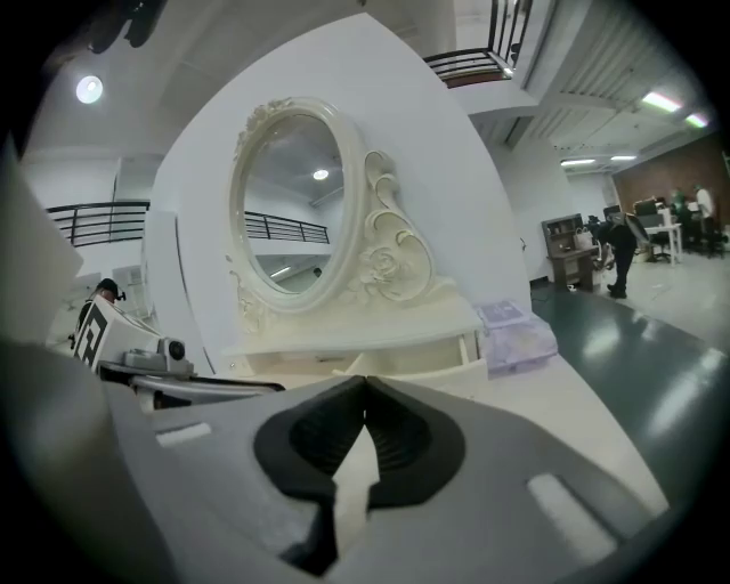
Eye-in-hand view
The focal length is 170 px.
Query: What is the depth value of the spot at (246, 234)?
Result: 52.8 centimeters from the camera.
Query: What is the depth value of the spot at (486, 193)?
Result: 27.6 centimeters from the camera.
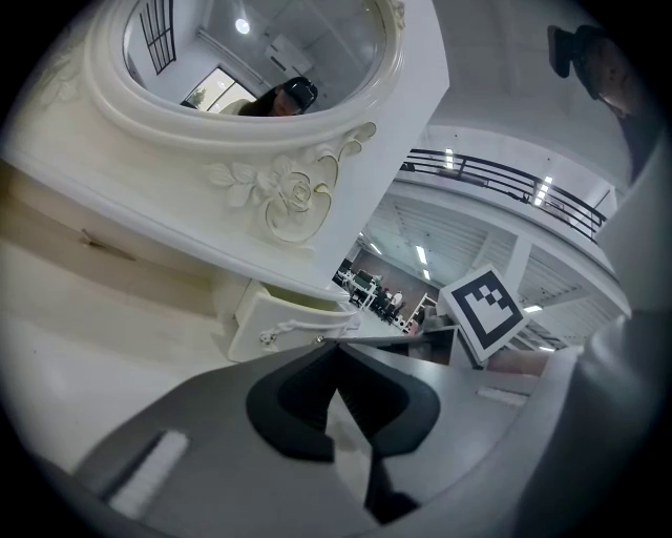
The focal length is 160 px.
Query: What is the depth value of the spot at (433, 187)?
Result: 215.0 centimeters from the camera.
Query: What is the depth value of the spot at (407, 247)?
Result: 431.4 centimeters from the camera.
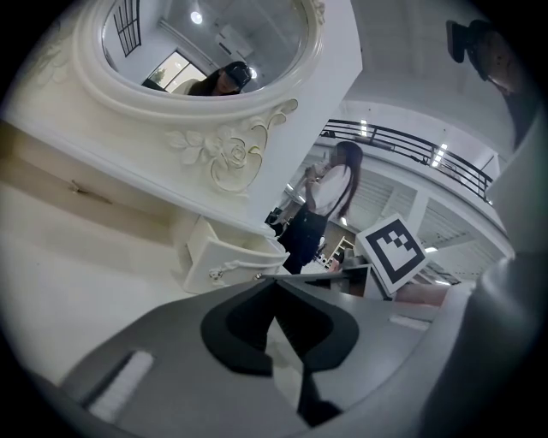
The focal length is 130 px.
Query: What is the depth value of the spot at (214, 153)?
Result: 23.2 centimeters from the camera.
Query: What is the depth value of the spot at (242, 273)?
Result: 14.8 centimeters from the camera.
